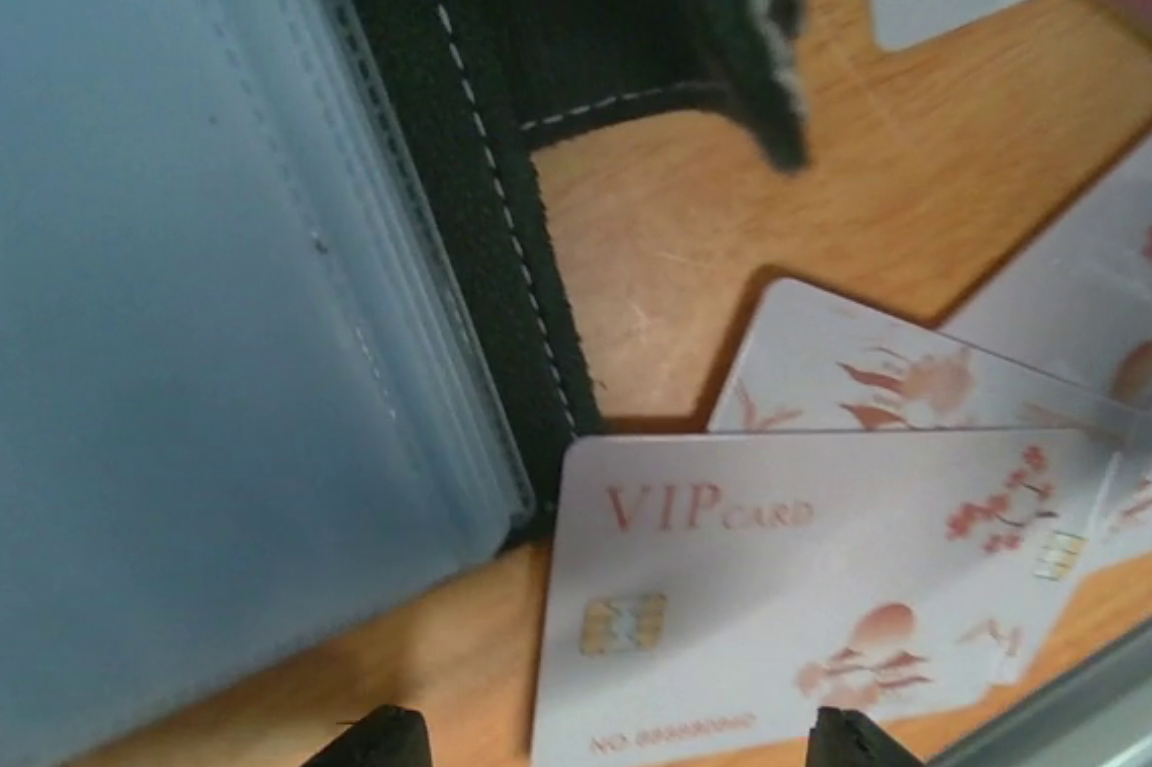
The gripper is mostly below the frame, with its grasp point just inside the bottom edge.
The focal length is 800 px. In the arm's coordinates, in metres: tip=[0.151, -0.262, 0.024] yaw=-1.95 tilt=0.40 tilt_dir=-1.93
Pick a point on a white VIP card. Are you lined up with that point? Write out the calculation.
White VIP card: pixel (729, 569)
Going straight down, the gripper lands at: (572, 668)
Gap right in the picture ≈ 0.024 m
Gap up in the picture ≈ 0.011 m
Picture right, in the arm's axes = (cos(yaw), sin(yaw)) = (cos(-1.95), sin(-1.95)) = (-0.370, -0.929)
Picture up, in the arm's axes = (-sin(yaw), cos(yaw)) = (0.929, -0.370)
Move = gap right × picture right + gap up × picture up = 0.024 × (-0.370, -0.929) + 0.011 × (0.929, -0.370) = (0.001, -0.026) m
New position = tip + move = (0.151, -0.262) + (0.001, -0.026) = (0.152, -0.288) m
Distance to move = √(0.001² + (-0.026)²) = 0.026 m
Lined up (within 0.02 m)? 0.026 ≥ 0.02, so no
